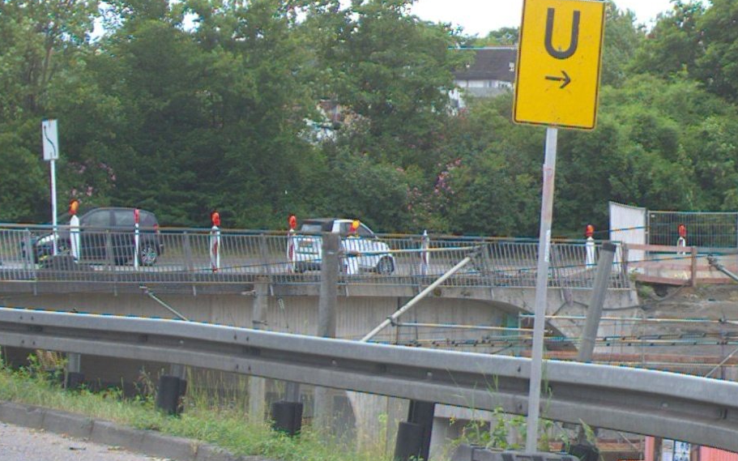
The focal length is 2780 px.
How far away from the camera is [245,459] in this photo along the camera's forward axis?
16.5 meters

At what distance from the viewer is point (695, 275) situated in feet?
246

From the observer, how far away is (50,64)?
263ft

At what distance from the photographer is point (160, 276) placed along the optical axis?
62.5m

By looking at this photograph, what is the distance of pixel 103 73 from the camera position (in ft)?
262

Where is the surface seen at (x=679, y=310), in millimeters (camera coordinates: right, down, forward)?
(7927, 2031, 70834)

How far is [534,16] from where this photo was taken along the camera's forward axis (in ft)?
42.7

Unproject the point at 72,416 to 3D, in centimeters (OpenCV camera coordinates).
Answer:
(-212, 132, 1990)

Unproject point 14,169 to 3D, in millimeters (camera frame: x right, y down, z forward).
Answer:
(-9943, -1696, 78313)

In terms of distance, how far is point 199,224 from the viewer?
76.7 m

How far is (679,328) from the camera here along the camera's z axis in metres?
70.2

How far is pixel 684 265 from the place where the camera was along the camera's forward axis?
72.0 m
